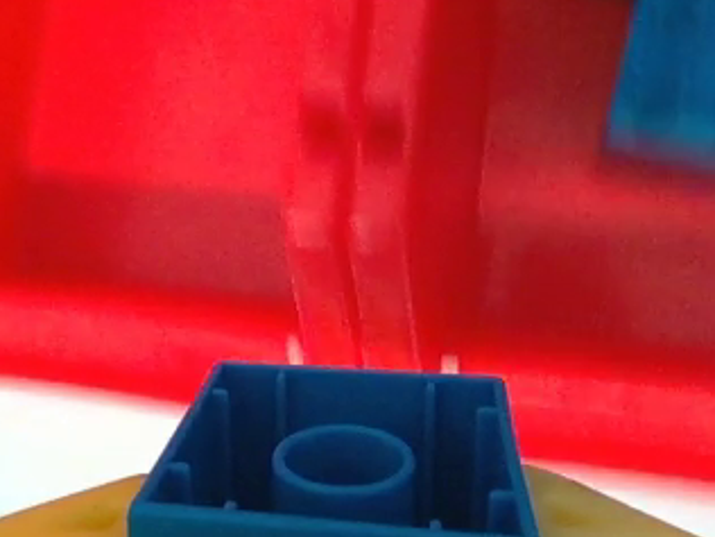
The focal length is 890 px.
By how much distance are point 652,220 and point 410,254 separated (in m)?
0.081

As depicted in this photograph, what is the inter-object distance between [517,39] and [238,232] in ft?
0.267

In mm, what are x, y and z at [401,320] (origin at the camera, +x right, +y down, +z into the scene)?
(7, 8, 150)

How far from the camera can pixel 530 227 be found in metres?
0.204

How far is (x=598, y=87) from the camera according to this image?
202 millimetres

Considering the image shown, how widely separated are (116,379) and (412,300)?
7.8 cm

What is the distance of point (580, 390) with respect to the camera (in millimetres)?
160

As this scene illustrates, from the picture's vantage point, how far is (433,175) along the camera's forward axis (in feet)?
0.504

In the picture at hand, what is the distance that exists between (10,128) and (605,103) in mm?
148

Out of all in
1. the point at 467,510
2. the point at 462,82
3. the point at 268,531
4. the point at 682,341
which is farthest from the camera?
the point at 682,341

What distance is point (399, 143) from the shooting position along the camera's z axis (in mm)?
135

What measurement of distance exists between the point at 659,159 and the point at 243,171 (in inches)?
3.86

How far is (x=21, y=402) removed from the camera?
23.6 centimetres

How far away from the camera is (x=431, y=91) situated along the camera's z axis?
14.5cm

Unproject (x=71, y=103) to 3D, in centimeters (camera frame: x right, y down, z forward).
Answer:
(-7.7, -4.4, 23.2)

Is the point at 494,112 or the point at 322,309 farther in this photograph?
the point at 494,112

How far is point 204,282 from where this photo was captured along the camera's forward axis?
0.222m

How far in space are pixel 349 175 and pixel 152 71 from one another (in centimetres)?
11.1

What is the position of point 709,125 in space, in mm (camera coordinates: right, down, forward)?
(65, -26, 165)

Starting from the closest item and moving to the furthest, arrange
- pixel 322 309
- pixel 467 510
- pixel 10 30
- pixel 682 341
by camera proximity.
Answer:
1. pixel 467 510
2. pixel 322 309
3. pixel 682 341
4. pixel 10 30

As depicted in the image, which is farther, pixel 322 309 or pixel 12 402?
pixel 12 402

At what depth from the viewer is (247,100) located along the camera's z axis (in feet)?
0.727

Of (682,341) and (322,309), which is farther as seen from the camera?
(682,341)
